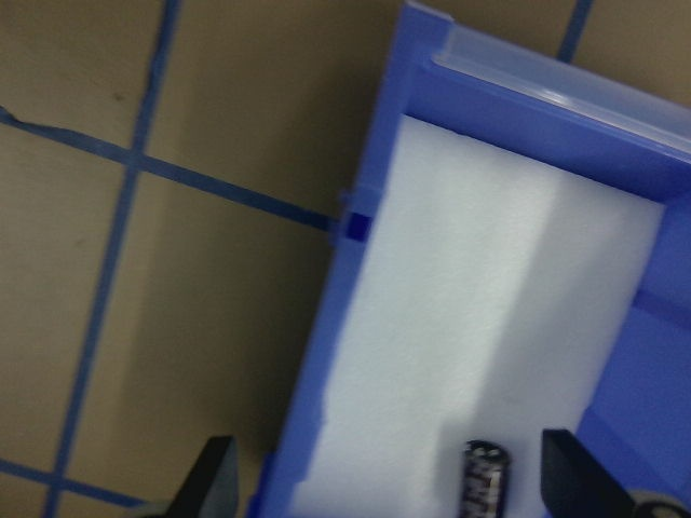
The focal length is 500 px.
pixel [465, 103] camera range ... 10.4 inches
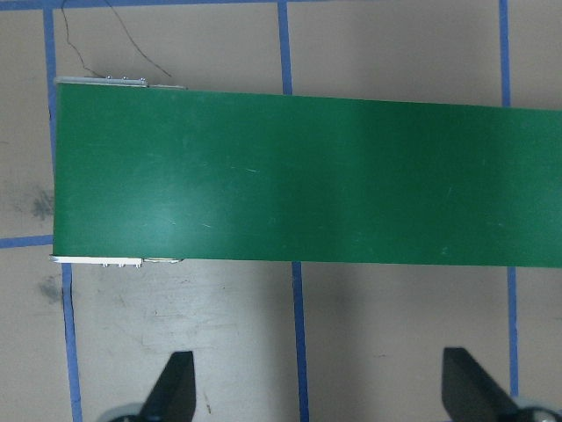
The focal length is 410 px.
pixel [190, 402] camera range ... 5.5 inches
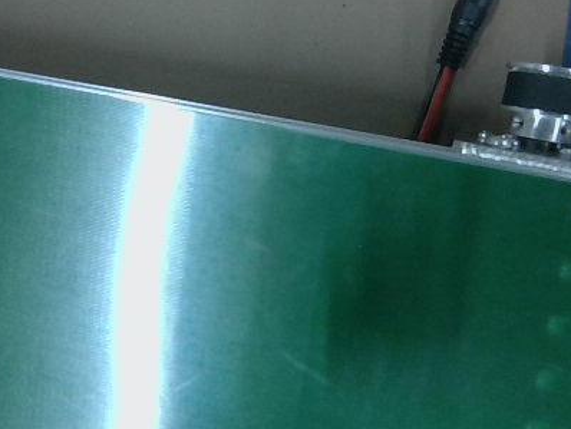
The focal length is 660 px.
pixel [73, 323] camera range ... 8.0 inches
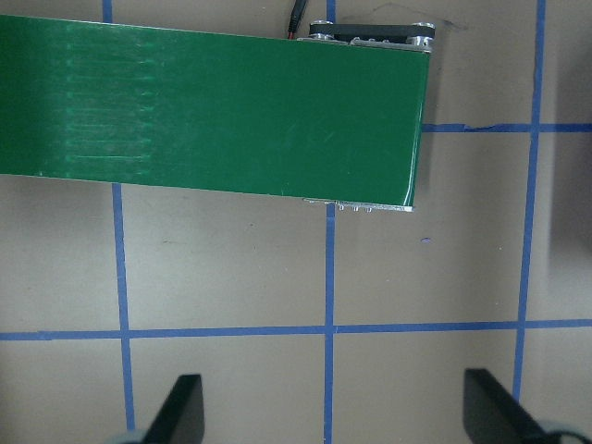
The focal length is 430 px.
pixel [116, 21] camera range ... 18.2 inches
